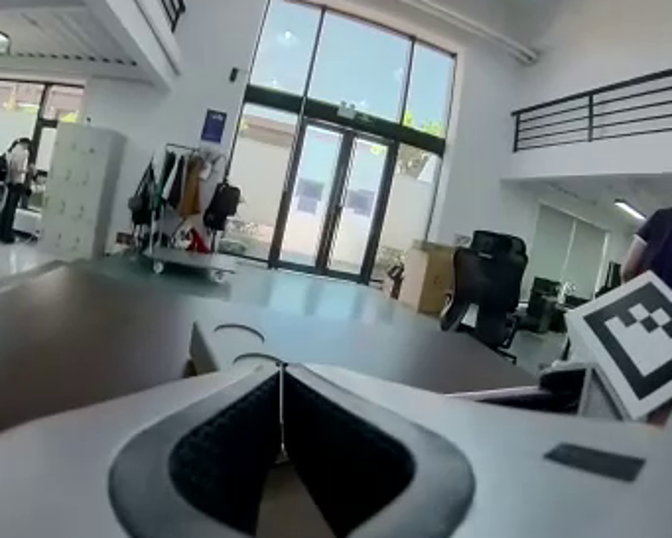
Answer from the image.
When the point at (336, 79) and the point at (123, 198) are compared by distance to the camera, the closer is the point at (123, 198).
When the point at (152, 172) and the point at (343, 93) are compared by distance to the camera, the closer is the point at (152, 172).
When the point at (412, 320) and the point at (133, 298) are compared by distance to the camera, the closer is the point at (133, 298).
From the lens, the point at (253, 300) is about 10ft away.
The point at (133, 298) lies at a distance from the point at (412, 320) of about 12ft.
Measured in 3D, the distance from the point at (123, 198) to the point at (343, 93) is 12ft.
